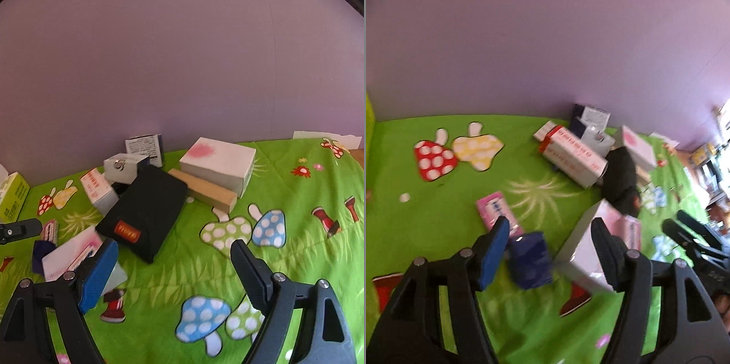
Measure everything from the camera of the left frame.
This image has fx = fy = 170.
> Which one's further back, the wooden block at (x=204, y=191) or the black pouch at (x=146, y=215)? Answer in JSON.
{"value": "wooden block"}
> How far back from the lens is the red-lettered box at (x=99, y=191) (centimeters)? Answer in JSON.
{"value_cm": 19.6}
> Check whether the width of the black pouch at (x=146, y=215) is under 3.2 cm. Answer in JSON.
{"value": false}
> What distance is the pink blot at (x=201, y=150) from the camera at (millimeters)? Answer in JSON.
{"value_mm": 229}
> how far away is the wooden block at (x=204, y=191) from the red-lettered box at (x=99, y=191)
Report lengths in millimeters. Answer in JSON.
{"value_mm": 126}
